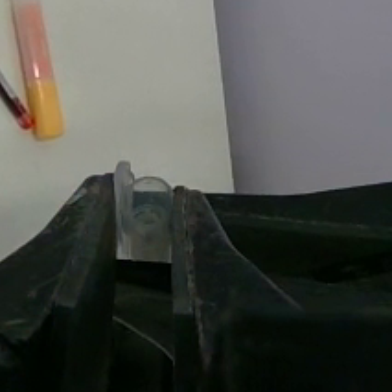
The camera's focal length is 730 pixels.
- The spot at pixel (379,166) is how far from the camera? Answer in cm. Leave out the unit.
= 76.5
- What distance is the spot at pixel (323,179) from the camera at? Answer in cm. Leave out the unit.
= 80.1
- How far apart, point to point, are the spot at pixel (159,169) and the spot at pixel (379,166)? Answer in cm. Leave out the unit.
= 24.1
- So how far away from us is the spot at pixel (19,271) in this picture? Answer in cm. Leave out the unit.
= 9.6
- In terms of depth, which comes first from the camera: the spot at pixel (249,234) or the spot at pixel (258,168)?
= spot at pixel (249,234)
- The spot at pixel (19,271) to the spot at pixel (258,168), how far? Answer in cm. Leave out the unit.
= 75.3
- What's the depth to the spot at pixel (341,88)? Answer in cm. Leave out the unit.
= 77.3
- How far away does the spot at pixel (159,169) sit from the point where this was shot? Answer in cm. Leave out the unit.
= 68.8
